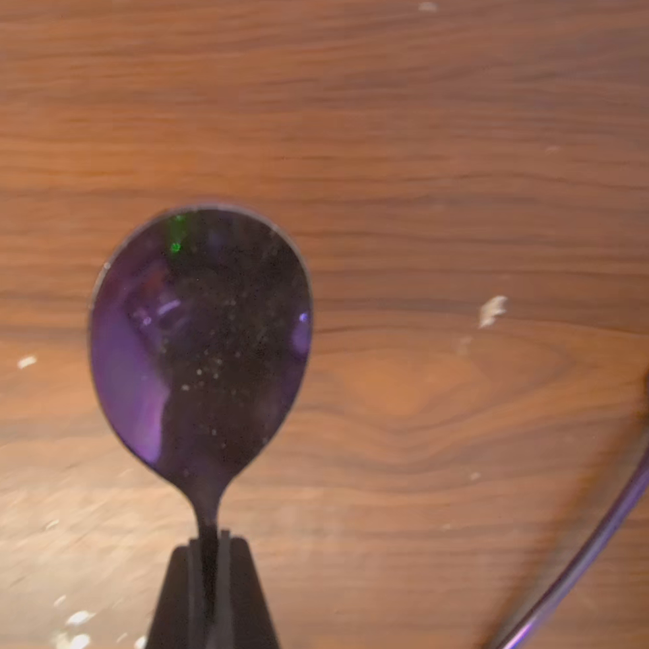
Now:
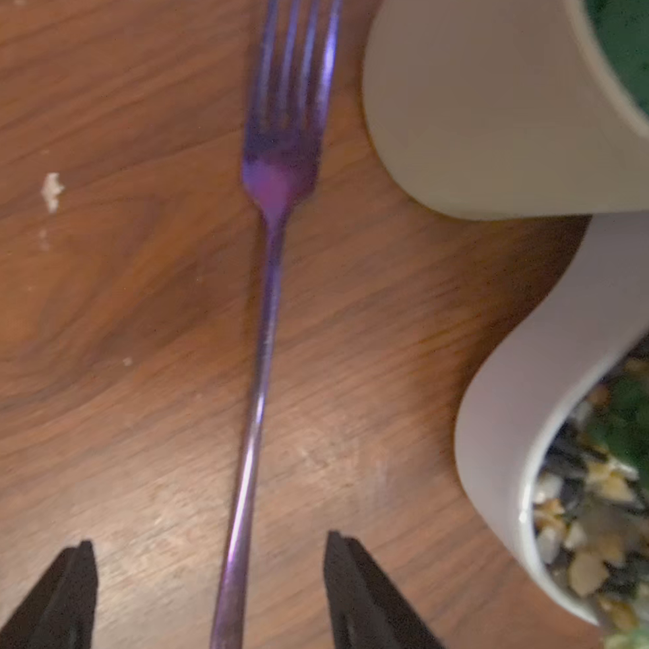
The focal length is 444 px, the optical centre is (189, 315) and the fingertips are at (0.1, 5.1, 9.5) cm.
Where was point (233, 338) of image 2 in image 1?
[567, 498]
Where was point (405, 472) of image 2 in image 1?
out of view
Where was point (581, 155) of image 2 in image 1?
out of view
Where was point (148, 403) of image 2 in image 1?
[471, 517]
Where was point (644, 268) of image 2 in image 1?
out of view
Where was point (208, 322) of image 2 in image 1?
[555, 476]
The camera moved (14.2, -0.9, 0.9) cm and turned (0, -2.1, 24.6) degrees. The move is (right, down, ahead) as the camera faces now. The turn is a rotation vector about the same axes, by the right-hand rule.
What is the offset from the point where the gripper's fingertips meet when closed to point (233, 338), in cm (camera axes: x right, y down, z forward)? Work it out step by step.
In image 1: (567, 498)
Lens distortion: small
Without the rotation = (567, 498) rotated by (0, 2.1, -24.6) degrees = (640, 321)
Shift in x = 640 - 233 = 407 px
Pixels from centre = 640 - 189 = 451 px
Depth = (focal length * move right - pixels from centre * move ahead) / shift = (444 * 14.2 - 451 * 0.9) / 407 = (6304.8 - 405.9) / 407 = 5898.9 / 407 = 14.5 cm
Right of the camera = (x - centre x) * depth / focal length = (233 - 189) * 14.5 / 444 = 1.4 cm
Down from the camera = (y - centre y) * depth / focal length = (338 - 315) * 14.5 / 444 = 0.8 cm
Offset = (right, down, depth) - fingertips = (1.4, 0.8, 14.5) - (0.1, 5.1, 9.5) = (1.3, -4.3, 5.0) cm
Between the fingers? no
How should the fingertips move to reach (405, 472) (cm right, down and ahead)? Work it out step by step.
In image 1: out of view, so can't triangulate
Depth by eye ≈ 15.3 cm
Right of the camera ≈ 7.4 cm
Down from the camera ≈ 5.0 cm
Offset = (right, down, depth) - fingertips = (7.4, 5.0, 15.3) - (0.1, 5.1, 9.5) = (7.3, -0.1, 5.8) cm
Between the fingers? no
